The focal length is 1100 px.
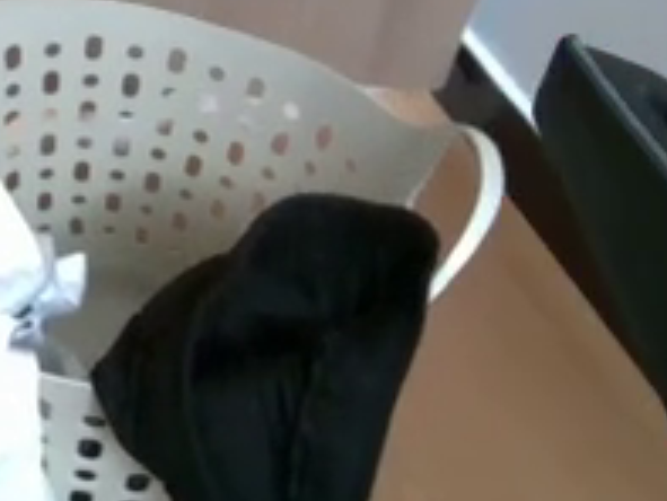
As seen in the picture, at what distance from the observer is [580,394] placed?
1185mm

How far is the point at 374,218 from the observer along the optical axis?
2.341ft

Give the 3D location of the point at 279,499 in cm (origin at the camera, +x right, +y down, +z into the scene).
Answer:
(-3.3, 13.7, 64.2)

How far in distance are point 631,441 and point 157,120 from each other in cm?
55.0

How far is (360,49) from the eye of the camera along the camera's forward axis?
1.33 m

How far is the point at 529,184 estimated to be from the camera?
4.256ft

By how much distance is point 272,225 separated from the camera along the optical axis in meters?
0.68

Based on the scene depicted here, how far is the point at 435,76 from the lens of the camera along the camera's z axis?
1385 mm

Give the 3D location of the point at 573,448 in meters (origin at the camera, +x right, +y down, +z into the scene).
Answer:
(0.211, 0.180, 1.136)

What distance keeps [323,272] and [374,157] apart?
6.71 inches

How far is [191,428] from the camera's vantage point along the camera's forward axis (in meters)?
0.60

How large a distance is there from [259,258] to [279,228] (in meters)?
0.03

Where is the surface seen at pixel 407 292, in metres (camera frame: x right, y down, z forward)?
(0.040, 0.024, 0.692)

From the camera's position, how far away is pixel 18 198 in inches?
39.01

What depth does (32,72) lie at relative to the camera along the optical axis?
2.939ft
